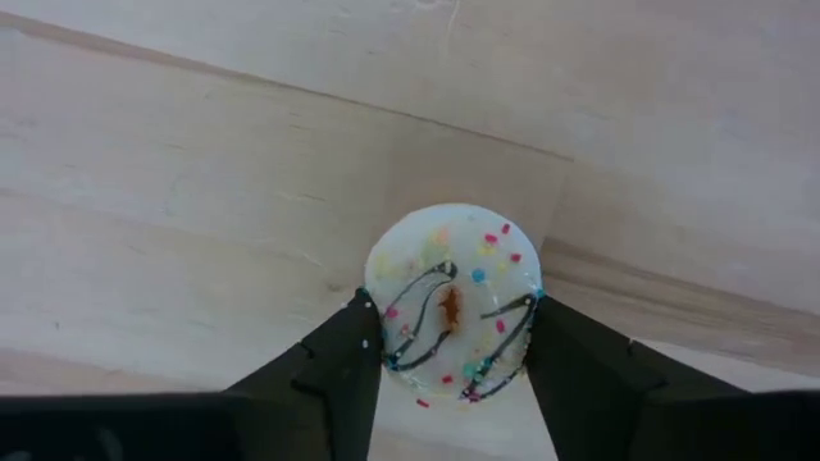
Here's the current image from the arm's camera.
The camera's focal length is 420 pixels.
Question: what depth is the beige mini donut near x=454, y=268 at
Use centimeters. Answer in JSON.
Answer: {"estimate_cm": 9.0}

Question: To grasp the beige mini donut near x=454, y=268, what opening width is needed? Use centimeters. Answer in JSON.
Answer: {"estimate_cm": 3.7}

